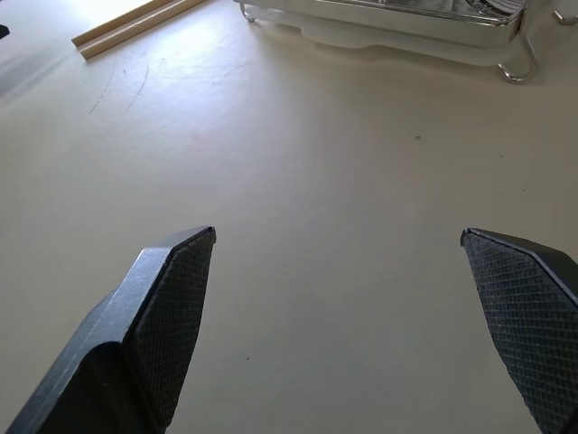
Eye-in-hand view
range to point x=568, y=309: 6.3 cm.
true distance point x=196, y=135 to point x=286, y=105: 5.5 cm.
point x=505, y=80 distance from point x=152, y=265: 18.3 cm.
